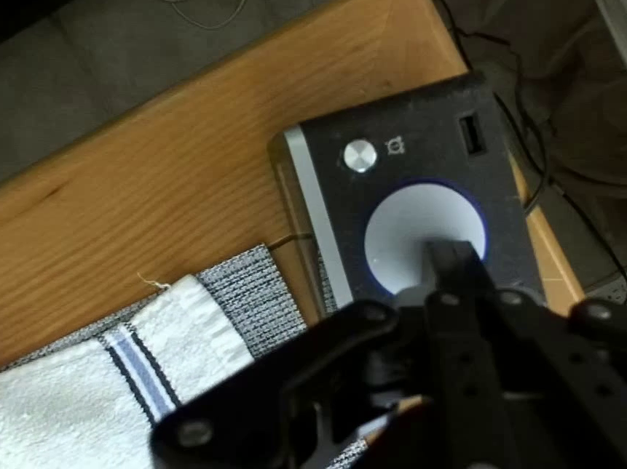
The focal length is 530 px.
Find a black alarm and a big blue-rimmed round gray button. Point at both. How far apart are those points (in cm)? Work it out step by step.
Black alarm: at (424, 163), depth ≈ 17.0 cm
Big blue-rimmed round gray button: at (406, 230), depth ≈ 17.0 cm
Difference in the image plane ≈ 2.2 cm
Depth difference = 17.0 − 17.0 = 0.0 cm
Distance = √(difference in the image plane² + depth difference²) = √(2.2² + 0.0²) = 2.2 cm
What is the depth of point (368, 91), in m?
0.233
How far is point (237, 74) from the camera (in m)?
0.230
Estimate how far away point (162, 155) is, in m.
0.234
